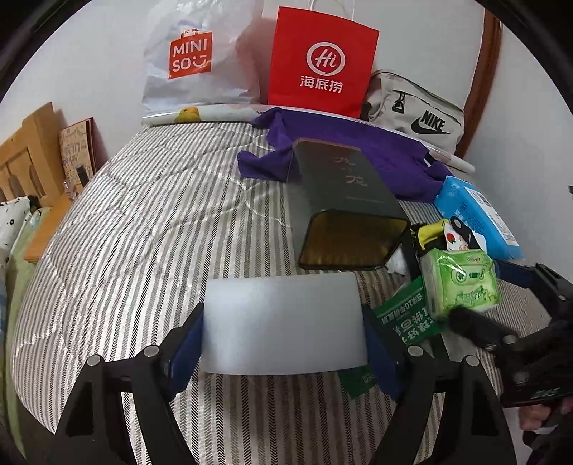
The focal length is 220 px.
distance camera the white foam block at column 282, row 322
No need to be exact.
99 mm
In terms of distance from the camera, by what margin does the grey Nike bag at column 411, row 107 exceed the dark tin box at column 343, row 200? No need to be exact.
254 mm
what is distance between the purple cloth at column 387, row 157 and the spot at column 230, row 371
No need to be exact.
413 mm
Let me know how far beyond the spot at column 298, row 423 the purple cloth at column 387, row 157 sits along the viewing direction. No need to be exact.
252 mm
the depth at the bed at column 143, row 222? No need to be exact.
187 mm
